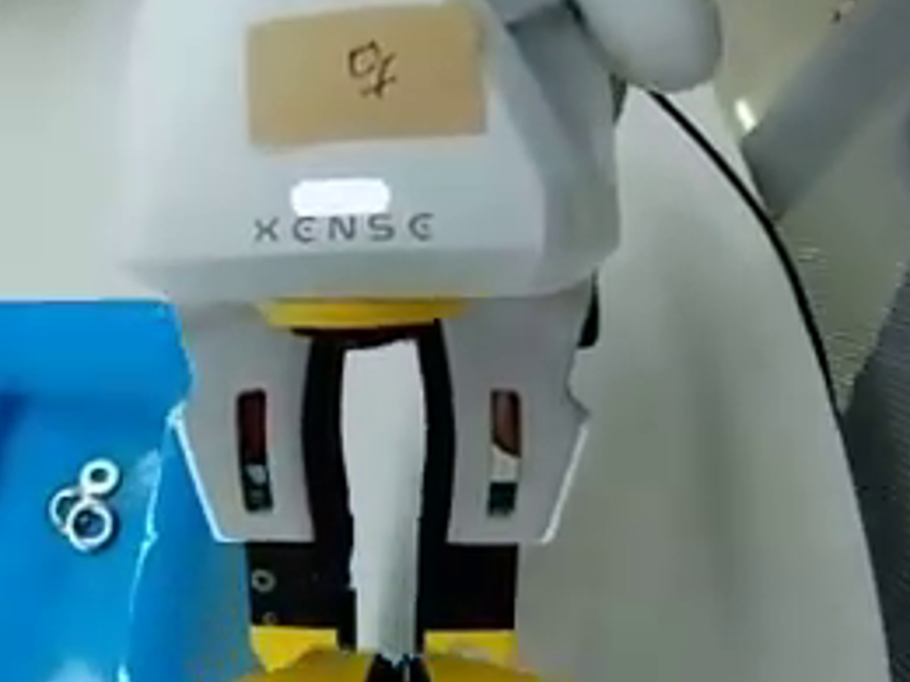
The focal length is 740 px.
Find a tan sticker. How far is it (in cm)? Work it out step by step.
Position in the image: (344, 75)
Endpoints: (250, 81), (480, 67)
Size in the image = √((480 - 250)² + (81 - 67)²) = 230 px
Physical size ≈ 2.5 cm
Distance = focal length · physical size / size in the image = 740 · 2.5 / 230 = 8.0 cm
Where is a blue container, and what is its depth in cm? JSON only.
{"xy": [22, 676], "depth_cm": 20.4}
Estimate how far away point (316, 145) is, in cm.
7.8
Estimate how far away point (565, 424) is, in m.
0.146
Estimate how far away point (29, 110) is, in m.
0.416
